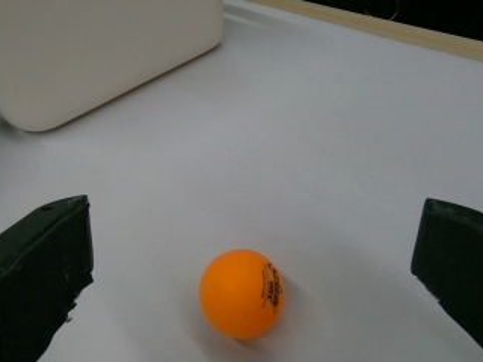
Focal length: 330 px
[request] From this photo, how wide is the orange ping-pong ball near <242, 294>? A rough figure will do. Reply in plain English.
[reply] I'd put it at 38 mm.
